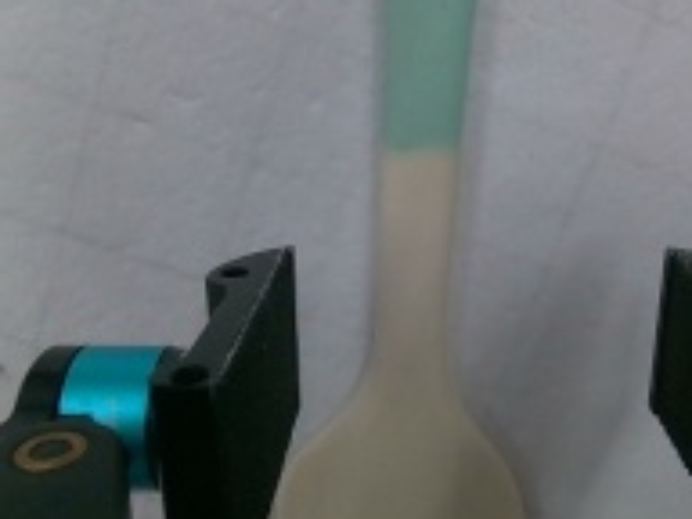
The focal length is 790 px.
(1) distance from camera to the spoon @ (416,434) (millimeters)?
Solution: I'd say 124 mm.
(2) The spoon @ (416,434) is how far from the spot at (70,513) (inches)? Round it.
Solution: My estimate is 3 in.
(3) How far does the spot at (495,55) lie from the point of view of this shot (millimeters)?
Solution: The spot at (495,55) sits about 111 mm away.
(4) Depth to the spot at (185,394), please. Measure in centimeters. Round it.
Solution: That's 7 cm.
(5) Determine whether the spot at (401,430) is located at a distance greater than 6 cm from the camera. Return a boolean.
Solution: true
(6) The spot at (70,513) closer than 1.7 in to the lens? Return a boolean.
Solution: false
